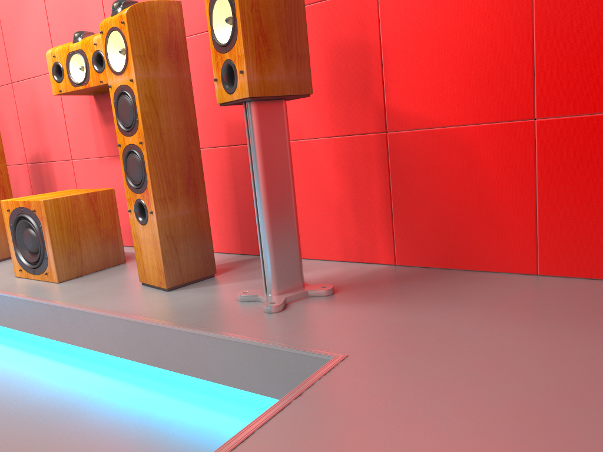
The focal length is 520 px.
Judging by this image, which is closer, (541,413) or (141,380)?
(541,413)

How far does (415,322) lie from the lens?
1407mm

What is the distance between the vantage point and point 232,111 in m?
2.28

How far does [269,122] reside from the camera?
1612 mm

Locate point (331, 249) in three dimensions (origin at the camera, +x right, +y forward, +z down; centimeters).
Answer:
(12, 213, 10)

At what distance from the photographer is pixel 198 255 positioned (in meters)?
2.01

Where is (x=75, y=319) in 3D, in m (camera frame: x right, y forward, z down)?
(-0.81, 1.86, 0.33)

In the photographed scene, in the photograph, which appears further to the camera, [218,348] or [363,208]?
[363,208]

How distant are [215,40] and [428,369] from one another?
1.11 meters

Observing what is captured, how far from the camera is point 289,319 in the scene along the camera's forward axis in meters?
1.52

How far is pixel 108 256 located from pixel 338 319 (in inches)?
54.1

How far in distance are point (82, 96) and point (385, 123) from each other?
1.82 meters

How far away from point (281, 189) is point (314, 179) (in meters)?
0.48

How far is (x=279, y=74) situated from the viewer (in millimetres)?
1535

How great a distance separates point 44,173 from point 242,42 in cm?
228

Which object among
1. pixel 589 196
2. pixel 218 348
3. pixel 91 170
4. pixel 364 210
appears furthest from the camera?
pixel 91 170

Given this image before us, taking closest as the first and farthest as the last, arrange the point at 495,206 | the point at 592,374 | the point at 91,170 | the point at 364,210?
1. the point at 592,374
2. the point at 495,206
3. the point at 364,210
4. the point at 91,170

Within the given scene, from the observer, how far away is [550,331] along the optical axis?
4.15 ft

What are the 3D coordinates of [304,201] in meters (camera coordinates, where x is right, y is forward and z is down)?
(0.01, 2.16, -0.10)

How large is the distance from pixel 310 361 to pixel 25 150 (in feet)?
9.22

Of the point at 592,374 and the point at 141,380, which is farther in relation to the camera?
the point at 141,380

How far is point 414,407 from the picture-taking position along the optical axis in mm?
988

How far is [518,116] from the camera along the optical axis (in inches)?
64.4
